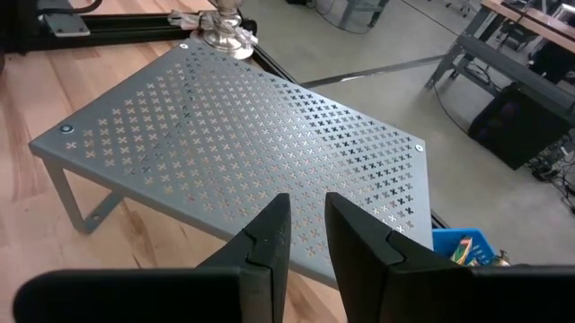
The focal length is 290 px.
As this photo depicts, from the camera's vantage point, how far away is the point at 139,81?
286mm

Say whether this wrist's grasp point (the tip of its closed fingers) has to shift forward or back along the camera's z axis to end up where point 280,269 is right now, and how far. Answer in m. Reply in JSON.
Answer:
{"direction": "back", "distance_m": 0.040}

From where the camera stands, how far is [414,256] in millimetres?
63

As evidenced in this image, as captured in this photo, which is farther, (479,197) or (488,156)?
(488,156)

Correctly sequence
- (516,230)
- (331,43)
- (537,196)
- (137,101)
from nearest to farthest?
(137,101), (516,230), (537,196), (331,43)

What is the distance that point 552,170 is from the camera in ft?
8.35

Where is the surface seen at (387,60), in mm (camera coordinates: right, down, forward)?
(1101, -1080, 3170)

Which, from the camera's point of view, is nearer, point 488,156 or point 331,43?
point 488,156

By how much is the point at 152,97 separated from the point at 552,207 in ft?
9.76

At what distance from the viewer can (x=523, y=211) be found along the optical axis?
211.2cm

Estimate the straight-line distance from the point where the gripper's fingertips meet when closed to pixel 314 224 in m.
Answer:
0.13

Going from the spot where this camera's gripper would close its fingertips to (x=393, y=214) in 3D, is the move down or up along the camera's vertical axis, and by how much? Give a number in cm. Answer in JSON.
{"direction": "down", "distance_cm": 3.1}

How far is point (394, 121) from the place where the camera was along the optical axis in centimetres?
241.2

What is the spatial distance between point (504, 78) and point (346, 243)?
365.6 centimetres

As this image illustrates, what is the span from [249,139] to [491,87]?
327.1 centimetres

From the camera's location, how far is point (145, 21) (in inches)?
22.68

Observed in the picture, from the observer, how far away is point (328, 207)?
10.4cm

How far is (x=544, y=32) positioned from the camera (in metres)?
2.24

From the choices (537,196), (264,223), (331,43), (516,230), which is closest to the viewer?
(264,223)

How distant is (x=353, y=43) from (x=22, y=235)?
339.3 cm

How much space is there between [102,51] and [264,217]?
574mm

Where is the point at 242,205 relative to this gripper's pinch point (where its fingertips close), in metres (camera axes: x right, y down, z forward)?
(-0.045, 0.017, 0.118)

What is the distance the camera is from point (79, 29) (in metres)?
0.49

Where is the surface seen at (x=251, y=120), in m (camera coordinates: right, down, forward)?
(-0.035, -0.039, 0.295)

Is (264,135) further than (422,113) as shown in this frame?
No

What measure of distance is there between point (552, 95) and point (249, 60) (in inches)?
104.66

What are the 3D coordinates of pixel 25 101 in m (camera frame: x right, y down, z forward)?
(-0.358, -0.080, 0.398)
